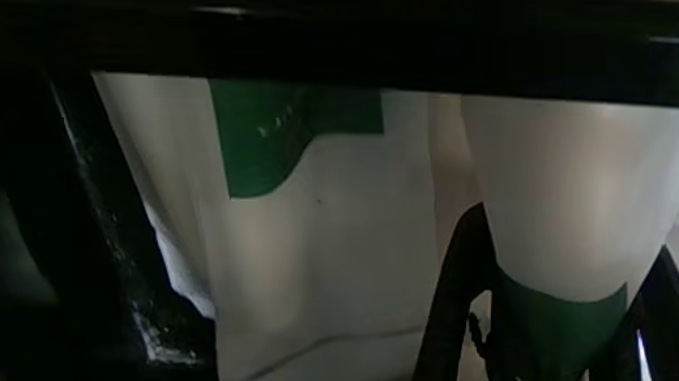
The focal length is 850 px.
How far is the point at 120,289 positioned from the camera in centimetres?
17.8

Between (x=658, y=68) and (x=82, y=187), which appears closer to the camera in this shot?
(x=658, y=68)

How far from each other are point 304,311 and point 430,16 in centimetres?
8.2

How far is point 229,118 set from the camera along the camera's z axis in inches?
4.45

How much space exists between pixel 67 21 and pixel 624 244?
0.06 metres

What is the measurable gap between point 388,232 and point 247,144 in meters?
0.04

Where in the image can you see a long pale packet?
(581, 175)

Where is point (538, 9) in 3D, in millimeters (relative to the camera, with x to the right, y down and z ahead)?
(16, -15, 70)

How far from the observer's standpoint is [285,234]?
13.2 centimetres

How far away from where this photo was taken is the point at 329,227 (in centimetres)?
14.0

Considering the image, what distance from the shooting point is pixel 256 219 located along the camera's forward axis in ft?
0.42

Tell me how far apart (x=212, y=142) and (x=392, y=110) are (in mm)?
27

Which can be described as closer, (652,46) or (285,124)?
(652,46)

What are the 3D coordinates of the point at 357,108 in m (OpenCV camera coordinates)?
(0.003, -0.012, 0.127)

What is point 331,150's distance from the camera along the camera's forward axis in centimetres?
13.1

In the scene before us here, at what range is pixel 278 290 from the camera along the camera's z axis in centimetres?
13.8

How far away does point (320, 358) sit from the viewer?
6.15 inches
